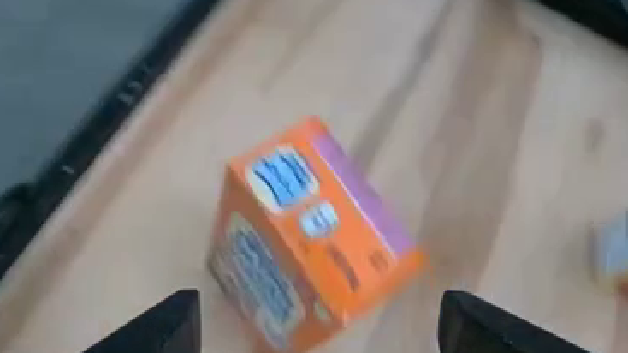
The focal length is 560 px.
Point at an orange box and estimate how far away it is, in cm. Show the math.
Position in the image: (312, 257)
Edge pixels: (241, 158), (354, 315)
Apparent span = sqrt((354 - 241)^2 + (315 - 158)^2) = 193 px
Physical span ≈ 7.0 cm
Depth = focal length * physical span / apparent span = 560 * 7.0 / 193 = 20.3 cm
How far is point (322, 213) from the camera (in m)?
0.20
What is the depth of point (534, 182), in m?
0.37
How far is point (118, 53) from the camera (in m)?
1.35
